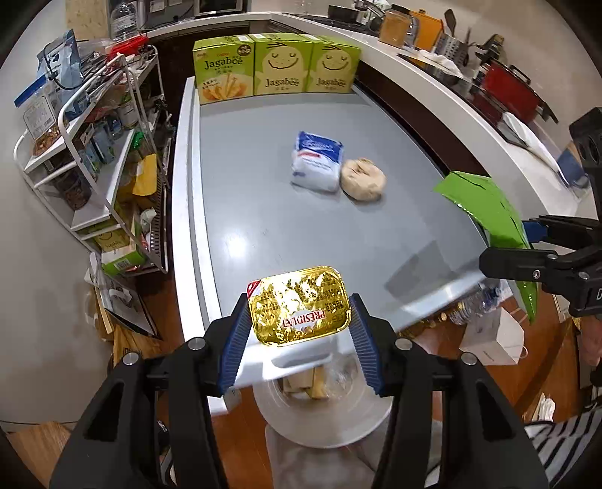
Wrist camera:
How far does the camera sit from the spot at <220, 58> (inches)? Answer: 10.6
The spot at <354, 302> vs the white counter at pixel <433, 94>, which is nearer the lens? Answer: spot at <354, 302>
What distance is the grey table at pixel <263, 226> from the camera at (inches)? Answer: 8.9
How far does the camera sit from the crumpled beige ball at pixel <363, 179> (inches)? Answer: 9.4
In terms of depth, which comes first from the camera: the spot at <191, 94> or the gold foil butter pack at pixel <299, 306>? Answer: gold foil butter pack at pixel <299, 306>
